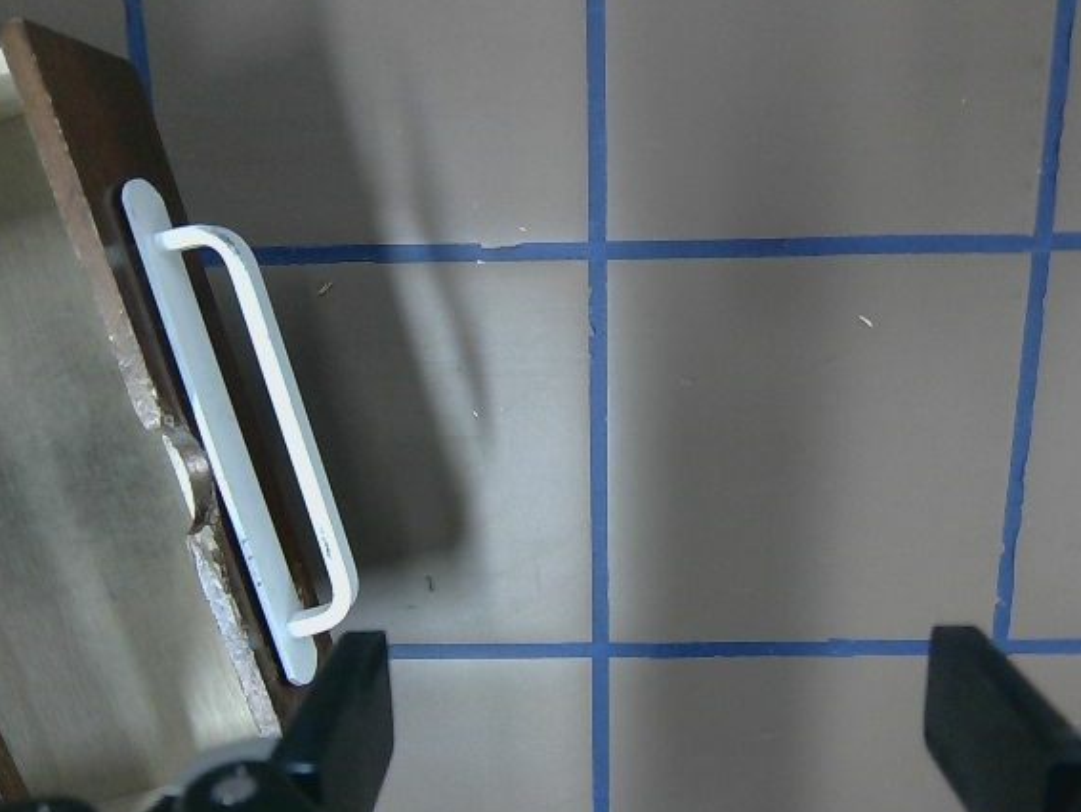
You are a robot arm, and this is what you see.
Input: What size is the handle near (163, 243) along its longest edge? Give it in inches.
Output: 6.4 in.
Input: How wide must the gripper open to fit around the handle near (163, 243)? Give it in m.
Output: 0.038 m.
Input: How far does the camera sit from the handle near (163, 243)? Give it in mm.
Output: 329 mm.
